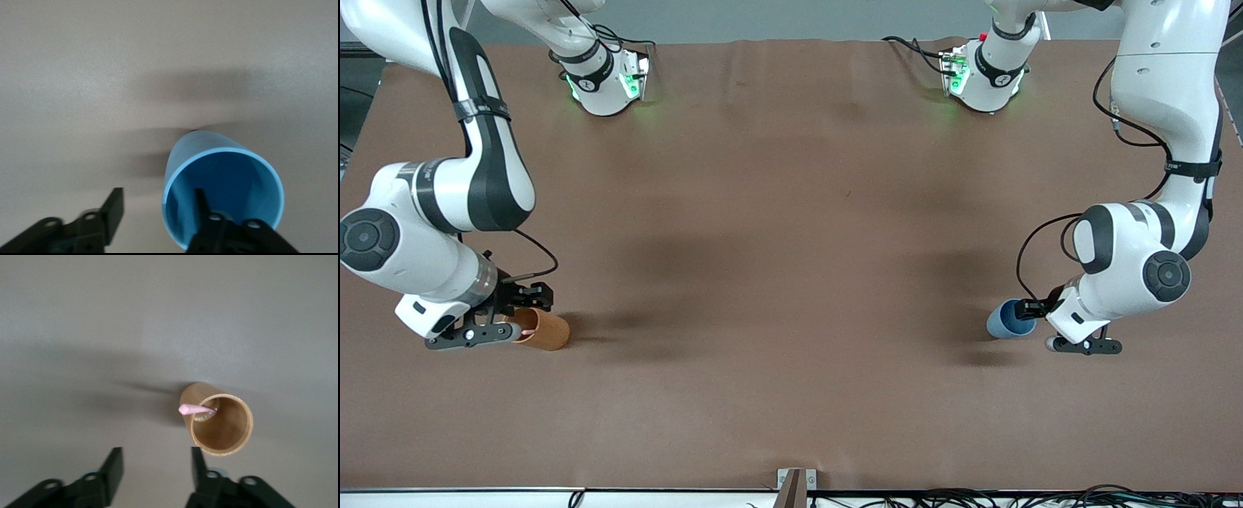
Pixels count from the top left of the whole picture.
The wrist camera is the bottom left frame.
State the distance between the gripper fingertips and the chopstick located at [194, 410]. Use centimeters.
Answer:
10.1 centimetres.
